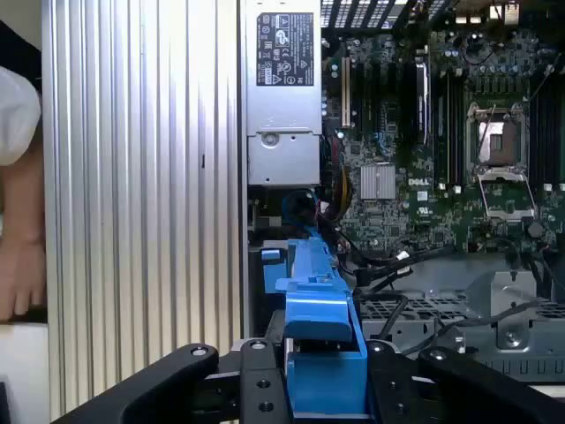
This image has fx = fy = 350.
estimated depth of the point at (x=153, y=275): 475 millimetres
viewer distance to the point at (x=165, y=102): 469 millimetres
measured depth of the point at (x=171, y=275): 475 millimetres
